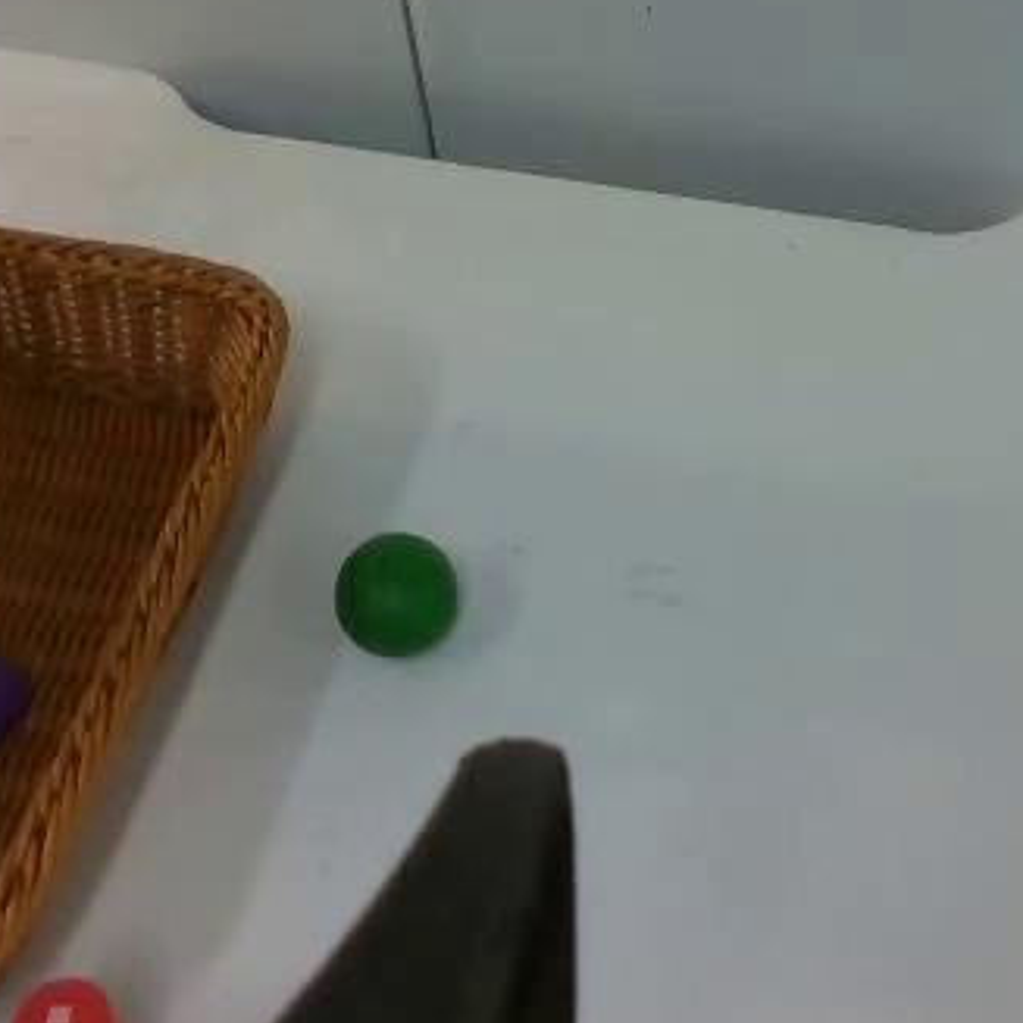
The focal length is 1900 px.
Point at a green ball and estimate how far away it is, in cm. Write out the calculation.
Pixel: (395, 586)
Edges: (336, 594), (458, 594)
Apparent size = 458 - 336 = 122 px
Real size: about 4.3 cm
Depth = focal length * real size / apparent size = 1900 * 4.3 / 122 = 67.0 cm
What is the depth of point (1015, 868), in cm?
62.9
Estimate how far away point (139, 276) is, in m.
0.726
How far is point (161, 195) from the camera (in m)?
0.847
